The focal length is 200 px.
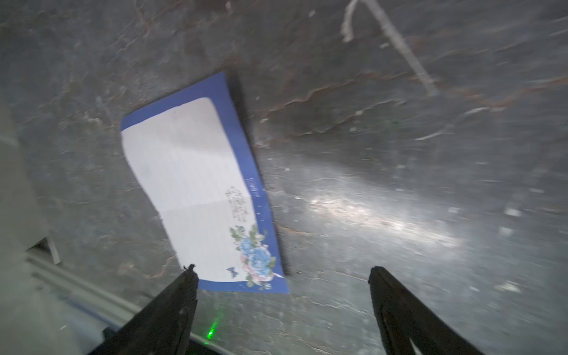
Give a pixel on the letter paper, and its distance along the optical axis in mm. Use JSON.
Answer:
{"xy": [190, 184], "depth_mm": 173}

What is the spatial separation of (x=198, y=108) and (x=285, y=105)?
6.5 cm

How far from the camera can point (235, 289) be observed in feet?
0.63

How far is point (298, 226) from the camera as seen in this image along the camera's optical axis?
15.7cm

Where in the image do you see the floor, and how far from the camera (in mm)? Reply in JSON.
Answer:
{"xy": [399, 184], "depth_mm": 127}

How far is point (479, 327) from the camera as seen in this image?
0.457 feet

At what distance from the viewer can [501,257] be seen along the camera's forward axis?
0.12m

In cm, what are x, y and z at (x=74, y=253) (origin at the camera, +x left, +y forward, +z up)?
(28.4, 26.9, -10.7)

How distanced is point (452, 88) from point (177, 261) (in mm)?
265

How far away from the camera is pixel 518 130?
103mm

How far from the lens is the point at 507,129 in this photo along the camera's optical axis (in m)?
0.10

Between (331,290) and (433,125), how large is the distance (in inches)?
5.40

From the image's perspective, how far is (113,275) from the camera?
25.7 centimetres

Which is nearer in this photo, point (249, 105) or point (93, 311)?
point (249, 105)

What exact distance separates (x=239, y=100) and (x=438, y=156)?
0.13 m

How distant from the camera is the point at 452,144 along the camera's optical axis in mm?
113

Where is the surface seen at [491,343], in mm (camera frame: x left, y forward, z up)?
(-147, 140, -115)

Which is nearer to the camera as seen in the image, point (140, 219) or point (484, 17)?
point (484, 17)
